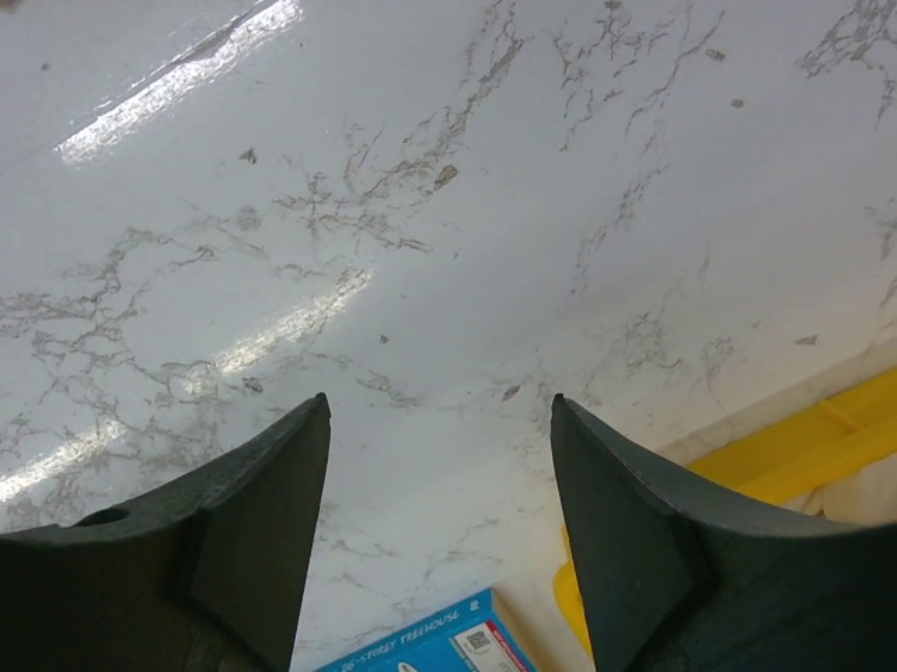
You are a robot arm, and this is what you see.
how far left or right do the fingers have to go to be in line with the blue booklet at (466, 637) For the blue booklet at (466, 637): 15 mm to the right.
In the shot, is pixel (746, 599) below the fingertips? Yes.
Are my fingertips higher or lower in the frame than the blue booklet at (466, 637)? In the frame, the fingertips appear higher than the blue booklet at (466, 637).
